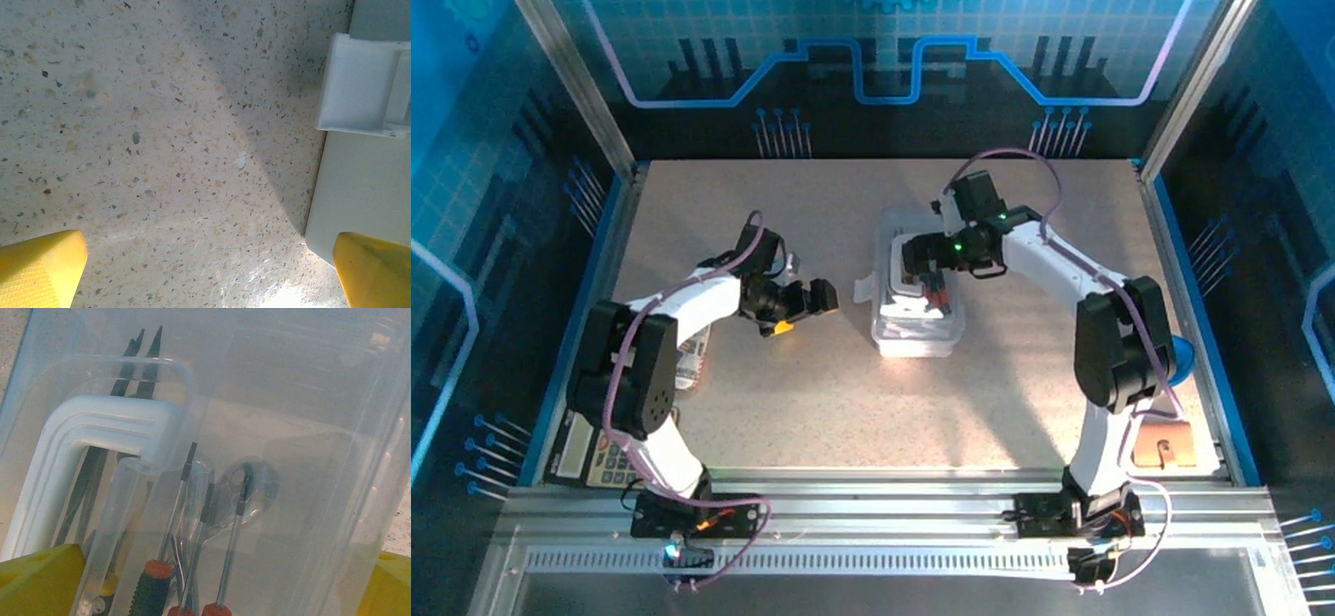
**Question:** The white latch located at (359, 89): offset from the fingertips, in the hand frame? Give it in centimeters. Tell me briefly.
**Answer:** Looks like 8 centimetres right, 4 centimetres up and 7 centimetres forward.

